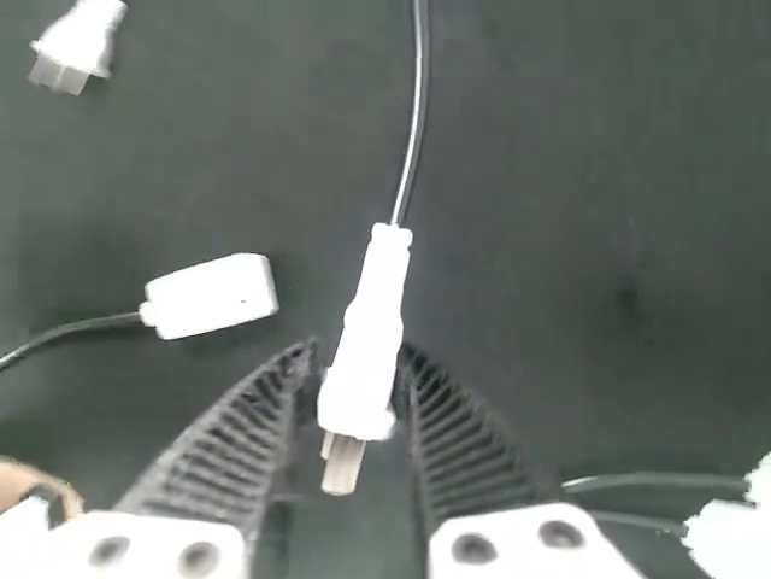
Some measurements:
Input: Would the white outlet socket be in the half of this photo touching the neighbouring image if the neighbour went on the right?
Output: No
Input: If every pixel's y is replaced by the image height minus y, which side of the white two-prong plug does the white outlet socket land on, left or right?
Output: Left
